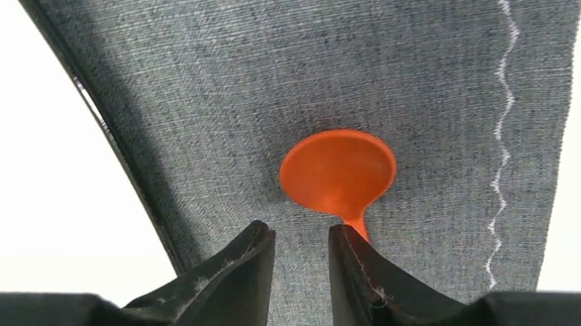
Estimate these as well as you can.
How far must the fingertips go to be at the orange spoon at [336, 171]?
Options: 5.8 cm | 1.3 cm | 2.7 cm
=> 2.7 cm
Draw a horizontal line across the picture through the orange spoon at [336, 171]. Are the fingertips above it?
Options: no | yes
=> no
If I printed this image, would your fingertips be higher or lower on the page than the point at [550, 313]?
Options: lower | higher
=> higher
